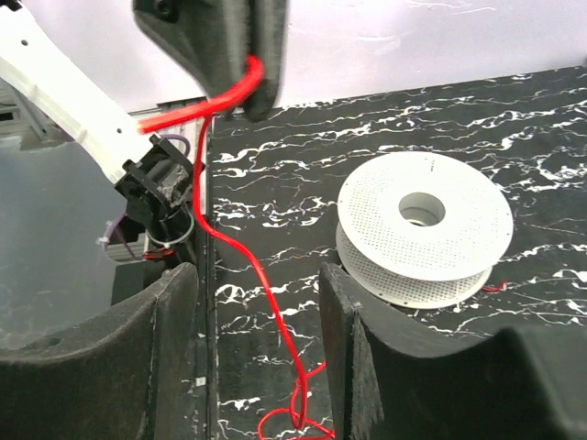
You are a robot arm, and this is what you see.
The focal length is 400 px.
Q: Starting from the centre of the picture, which direction leads toward the white spool, right or left?
A) left
B) right
A: B
Q: If y counts upward from the bottom of the image, does max(y of the white disc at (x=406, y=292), y of the white spool) equal the y of the white disc?
A) no
B) yes
A: A
Q: Of the two sideways gaps around the white disc, is the gap to the left border the smaller one?
A) no
B) yes
A: A
Q: If the camera panned right, would the white disc's distance from the centre of the view grow?
A) no
B) yes
A: A
Q: Would pushing the white spool toward the gripper mean moving it leftward in the camera's view?
A) no
B) yes
A: B
